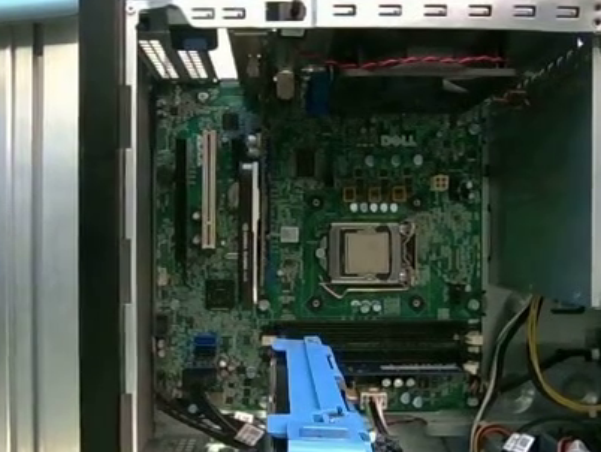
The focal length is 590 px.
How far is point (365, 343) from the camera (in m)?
0.436
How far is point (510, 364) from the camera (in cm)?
45.2
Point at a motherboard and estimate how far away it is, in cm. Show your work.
Position in the image: (331, 228)
Opposite edges: (155, 244), (481, 249)
Size in pixels = √((481 - 155)² + (249 - 244)²) = 326 px
True size ≈ 24.4 cm
Distance = focal length × true size / size in pixels = 590 × 24.4 / 326 = 44.2 cm
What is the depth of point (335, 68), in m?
0.307
